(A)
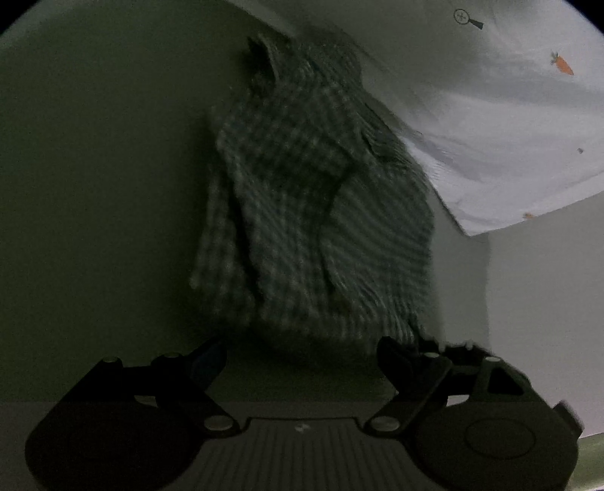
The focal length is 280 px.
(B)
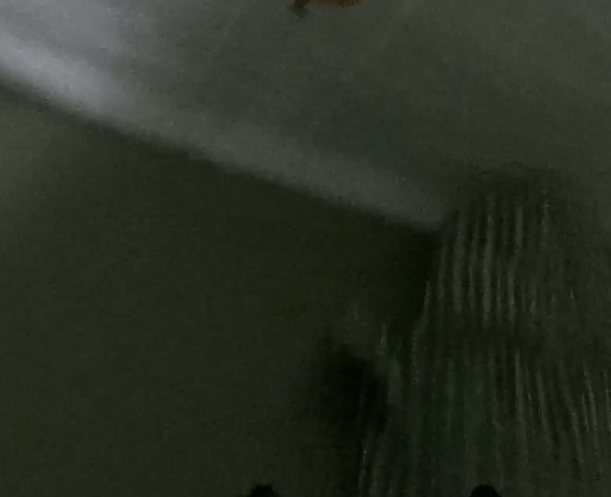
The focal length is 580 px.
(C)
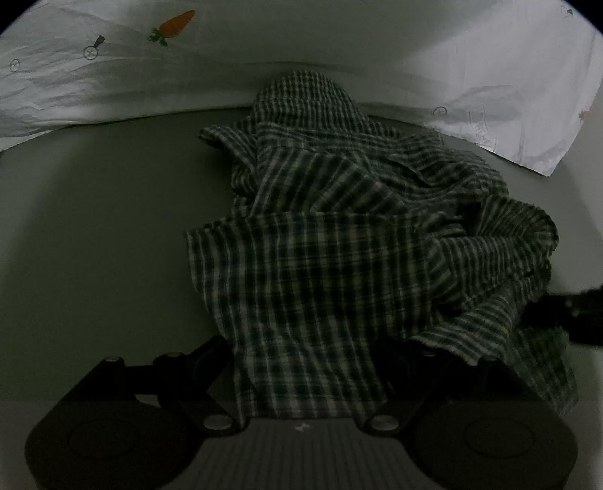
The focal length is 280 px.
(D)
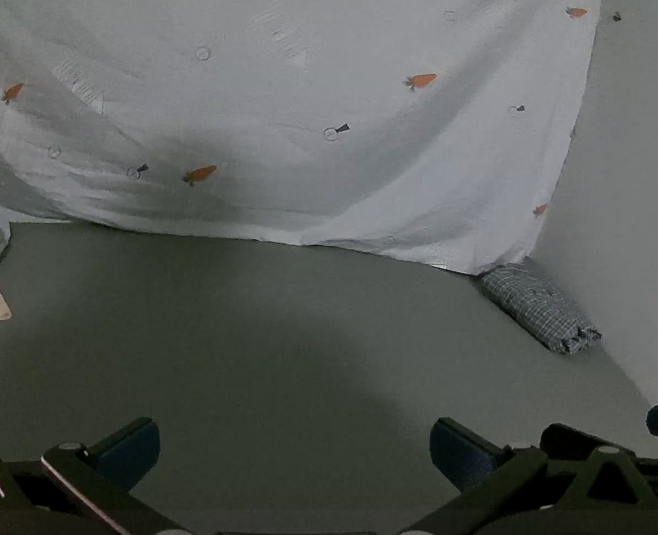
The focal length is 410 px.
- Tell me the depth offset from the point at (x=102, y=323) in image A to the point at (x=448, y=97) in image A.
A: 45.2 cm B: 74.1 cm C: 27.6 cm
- C
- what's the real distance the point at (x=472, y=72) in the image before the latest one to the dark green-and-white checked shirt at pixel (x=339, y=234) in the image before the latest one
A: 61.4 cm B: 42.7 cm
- B
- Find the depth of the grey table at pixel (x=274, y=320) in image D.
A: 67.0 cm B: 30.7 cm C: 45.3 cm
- A
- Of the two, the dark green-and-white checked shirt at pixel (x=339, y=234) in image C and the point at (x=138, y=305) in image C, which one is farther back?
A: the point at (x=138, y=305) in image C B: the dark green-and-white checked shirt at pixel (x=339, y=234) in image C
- A
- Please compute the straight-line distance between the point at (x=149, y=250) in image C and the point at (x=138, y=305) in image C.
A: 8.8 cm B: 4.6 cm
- B
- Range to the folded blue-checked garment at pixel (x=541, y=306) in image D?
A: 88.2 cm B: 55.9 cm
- A
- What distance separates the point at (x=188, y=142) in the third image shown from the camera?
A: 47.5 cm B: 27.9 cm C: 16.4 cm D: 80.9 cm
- B
